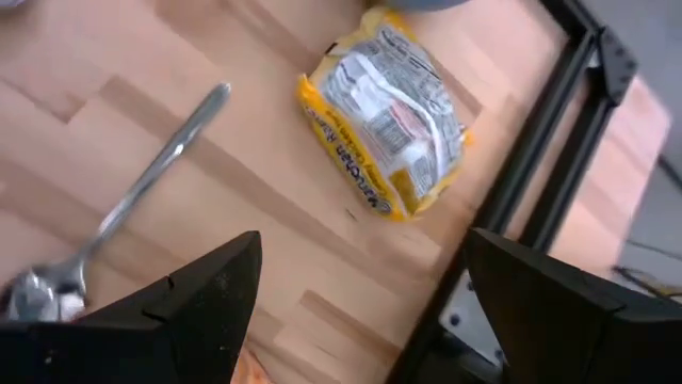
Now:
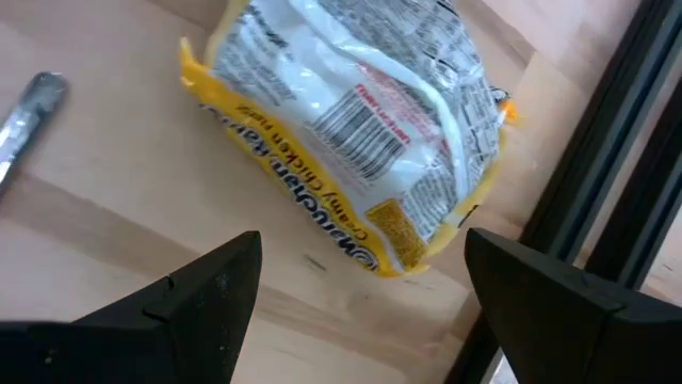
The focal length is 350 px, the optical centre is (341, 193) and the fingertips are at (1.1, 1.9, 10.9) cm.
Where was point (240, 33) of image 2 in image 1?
[335, 74]
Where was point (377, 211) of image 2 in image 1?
[394, 174]
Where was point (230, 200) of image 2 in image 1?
[306, 167]
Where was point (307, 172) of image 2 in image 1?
[356, 151]
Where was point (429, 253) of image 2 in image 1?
[421, 208]
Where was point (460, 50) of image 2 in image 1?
[441, 97]
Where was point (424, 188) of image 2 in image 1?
[420, 164]
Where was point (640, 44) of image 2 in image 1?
[542, 110]
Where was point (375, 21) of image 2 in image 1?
[400, 77]
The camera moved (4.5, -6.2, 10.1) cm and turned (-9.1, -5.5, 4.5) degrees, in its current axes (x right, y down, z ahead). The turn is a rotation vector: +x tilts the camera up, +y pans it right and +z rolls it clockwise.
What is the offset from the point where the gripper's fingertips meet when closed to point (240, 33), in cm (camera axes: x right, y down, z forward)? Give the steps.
Match in image 1: (335, 74)
Lens distortion: small
Without the rotation = (335, 74) rotated by (9.1, 5.5, -4.5) degrees = (357, 7)
Shift in x = 357 - 240 = 117 px
Pixels from centre = 357 - 341 = 16 px
Depth = (focal length * move right - pixels from centre * move ahead) / shift = (350 * 4.5 - 16 * 10.1) / 117 = (1575 - 161.6) / 117 = 1413.4 / 117 = 12.1 cm
Right of the camera = (x - centre x) * depth / focal length = (240 - 341) * 12.1 / 350 = -3.5 cm
Down from the camera = (y - centre y) * depth / focal length = (33 - 193) * 12.1 / 350 = -5.5 cm
Offset = (right, down, depth) - fingertips = (-3.5, -5.5, 12.1) - (1.1, 1.9, 10.9) = (-4.6, -7.4, 1.2) cm
Is that point where the fingertips would close? no
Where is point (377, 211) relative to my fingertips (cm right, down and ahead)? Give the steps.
Match in image 1: (394, 174)
Lens distortion: small
Without the rotation = (394, 174) rotated by (9.1, 5.5, -4.5) degrees = (427, 111)
Shift in y = 111 - 211 = -100 px
Pixels from centre = 111 - 193 = -82 px
Depth = (focal length * move down - pixels from centre * move ahead) / shift = (350 * (-6.2) - (-82) * 10.1) / (-100) = (-2170 - (-828.2)) / (-100) = -1341.8 / (-100) = 13.4 cm
Right of the camera = (x - centre x) * depth / focal length = (377 - 341) * 13.4 / 350 = 1.4 cm
Down from the camera = (y - centre y) * depth / focal length = (211 - 193) * 13.4 / 350 = 0.7 cm
Offset = (right, down, depth) - fingertips = (1.4, 0.7, 13.4) - (1.1, 1.9, 10.9) = (0.3, -1.2, 2.5) cm
Is that point where the fingertips would close? no
